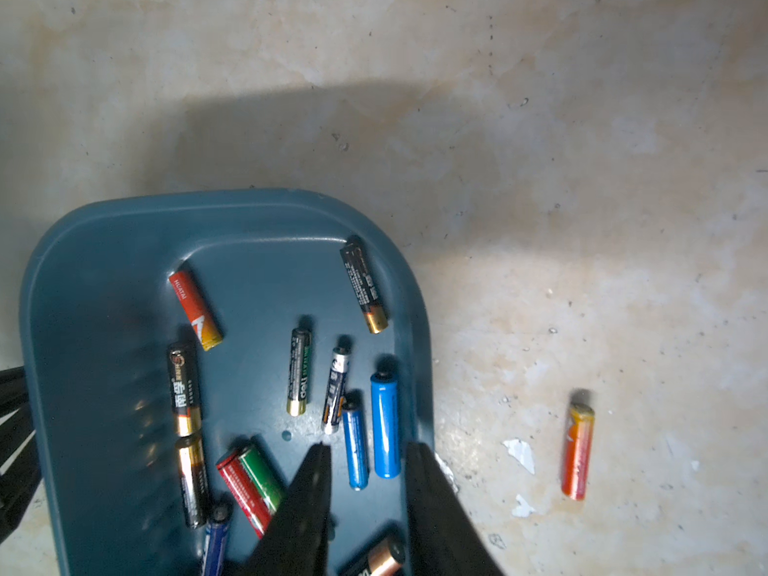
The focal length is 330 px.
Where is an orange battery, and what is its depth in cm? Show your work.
Pixel: (578, 450)
Endpoints: (572, 499), (582, 403)
Span in the image = sqrt((582 - 572)**2 + (499 - 403)**2) = 97 px
Real span ~ 4.5 cm
Distance from the camera = focal length * real span / span in the image = 330 * 4.5 / 97 = 15.3 cm
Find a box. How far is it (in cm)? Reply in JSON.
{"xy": [85, 272], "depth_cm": 14.1}
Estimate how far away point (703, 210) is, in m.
0.145
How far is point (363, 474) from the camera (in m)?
0.180
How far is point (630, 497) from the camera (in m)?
0.165
